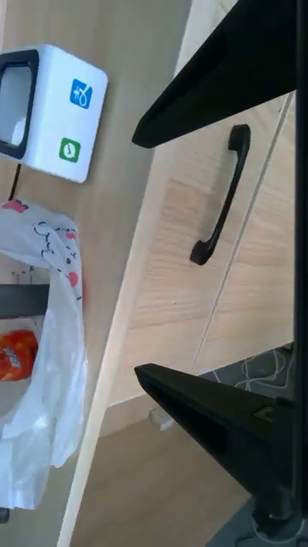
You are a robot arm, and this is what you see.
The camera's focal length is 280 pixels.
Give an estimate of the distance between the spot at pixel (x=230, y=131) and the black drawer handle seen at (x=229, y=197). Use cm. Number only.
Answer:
6.3
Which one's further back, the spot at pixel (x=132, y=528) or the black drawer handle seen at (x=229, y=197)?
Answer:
spot at pixel (x=132, y=528)
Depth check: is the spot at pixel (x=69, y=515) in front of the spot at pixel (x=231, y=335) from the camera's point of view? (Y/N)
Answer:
Y.
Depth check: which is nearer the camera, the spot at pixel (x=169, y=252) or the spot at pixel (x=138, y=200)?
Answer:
spot at pixel (x=138, y=200)
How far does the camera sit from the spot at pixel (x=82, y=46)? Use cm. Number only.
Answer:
29.4
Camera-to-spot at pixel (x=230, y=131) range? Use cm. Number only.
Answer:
27.7
